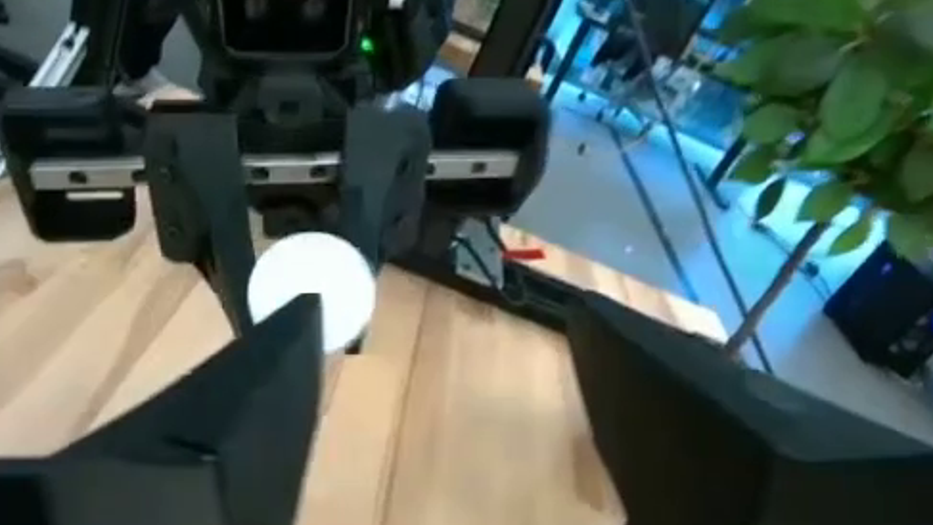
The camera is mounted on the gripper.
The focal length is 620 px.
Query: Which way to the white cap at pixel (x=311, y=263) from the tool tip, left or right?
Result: Going by the photo, left.
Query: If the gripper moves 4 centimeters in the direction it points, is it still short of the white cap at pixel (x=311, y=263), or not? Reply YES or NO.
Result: NO.
